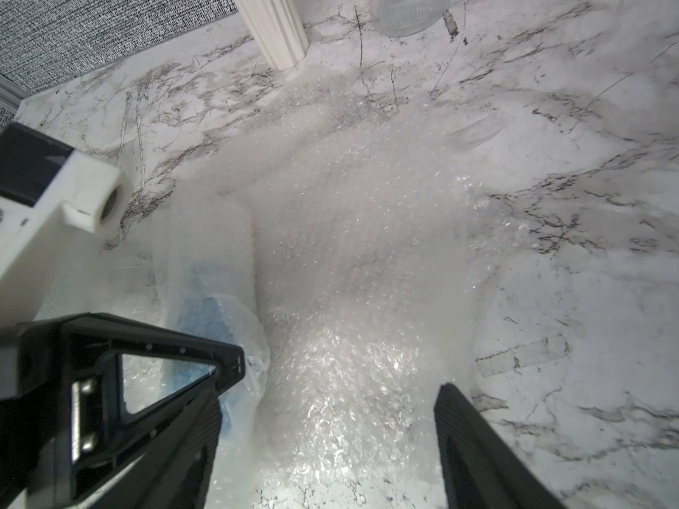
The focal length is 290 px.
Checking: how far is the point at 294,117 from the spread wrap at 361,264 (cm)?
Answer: 19.8 cm
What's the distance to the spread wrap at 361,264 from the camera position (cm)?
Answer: 26.3 cm
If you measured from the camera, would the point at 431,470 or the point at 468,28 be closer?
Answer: the point at 431,470
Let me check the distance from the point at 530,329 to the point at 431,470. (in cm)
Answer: 11.6 cm
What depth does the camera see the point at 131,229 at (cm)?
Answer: 35.9 cm
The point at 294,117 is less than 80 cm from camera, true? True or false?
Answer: true
